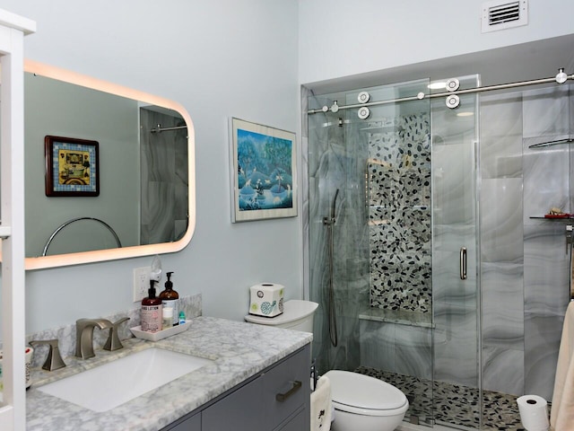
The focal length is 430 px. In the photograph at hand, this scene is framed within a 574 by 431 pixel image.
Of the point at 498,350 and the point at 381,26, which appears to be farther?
the point at 498,350

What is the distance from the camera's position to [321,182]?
9.61 ft

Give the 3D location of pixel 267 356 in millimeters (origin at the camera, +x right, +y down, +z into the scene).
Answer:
(-64, 468, 1425)

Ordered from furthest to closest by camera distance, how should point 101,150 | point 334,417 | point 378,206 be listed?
point 378,206 → point 334,417 → point 101,150

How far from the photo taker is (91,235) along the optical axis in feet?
5.08

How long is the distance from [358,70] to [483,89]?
2.43 ft

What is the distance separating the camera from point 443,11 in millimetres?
2436

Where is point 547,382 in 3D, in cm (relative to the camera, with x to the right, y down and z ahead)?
(187, 120, 309)

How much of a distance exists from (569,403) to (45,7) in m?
2.78

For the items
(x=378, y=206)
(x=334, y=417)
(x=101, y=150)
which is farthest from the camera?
(x=378, y=206)

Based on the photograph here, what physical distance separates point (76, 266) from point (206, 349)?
536 millimetres

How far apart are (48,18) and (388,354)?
8.39 feet

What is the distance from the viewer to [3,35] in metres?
0.91

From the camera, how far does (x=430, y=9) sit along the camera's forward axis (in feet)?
8.11

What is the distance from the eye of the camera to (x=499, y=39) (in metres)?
2.28

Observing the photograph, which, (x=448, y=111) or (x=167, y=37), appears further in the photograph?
(x=448, y=111)

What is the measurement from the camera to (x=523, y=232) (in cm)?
312

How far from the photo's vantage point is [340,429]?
7.63ft

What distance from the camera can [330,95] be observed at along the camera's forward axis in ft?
9.45

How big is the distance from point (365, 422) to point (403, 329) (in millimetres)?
748

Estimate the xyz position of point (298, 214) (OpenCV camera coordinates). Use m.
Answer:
(0.07, -0.01, 2.84)

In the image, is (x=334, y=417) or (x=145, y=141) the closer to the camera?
(x=145, y=141)

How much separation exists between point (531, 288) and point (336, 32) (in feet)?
7.40
